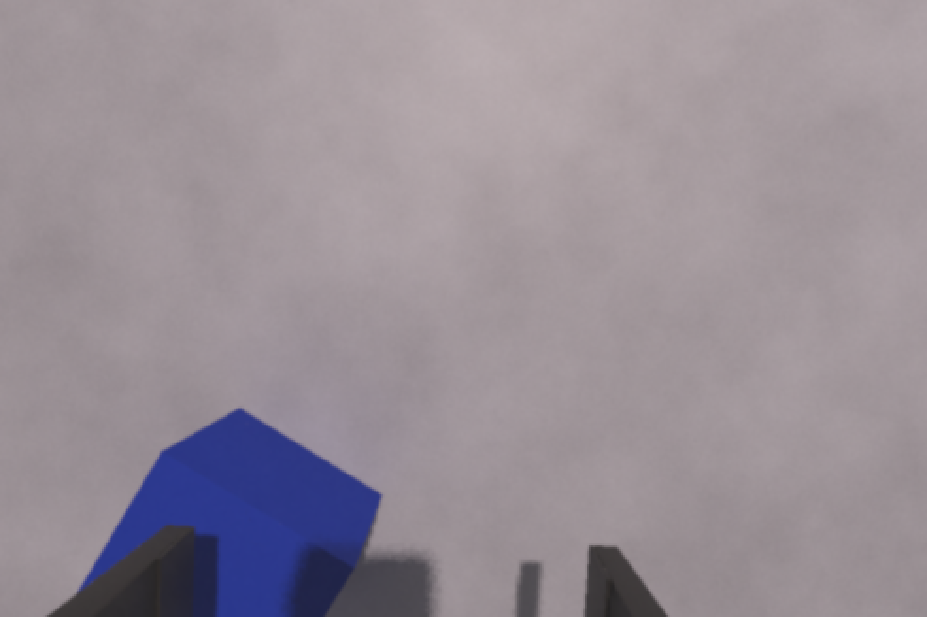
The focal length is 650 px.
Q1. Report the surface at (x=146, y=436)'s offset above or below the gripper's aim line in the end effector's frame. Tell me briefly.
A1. A correction of 1.4cm up.

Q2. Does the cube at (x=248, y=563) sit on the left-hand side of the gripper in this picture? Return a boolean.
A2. True

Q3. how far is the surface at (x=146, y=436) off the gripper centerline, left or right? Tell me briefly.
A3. Something like 9.0cm left.

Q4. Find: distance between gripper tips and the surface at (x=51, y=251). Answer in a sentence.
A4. I'd put it at 16.3cm.

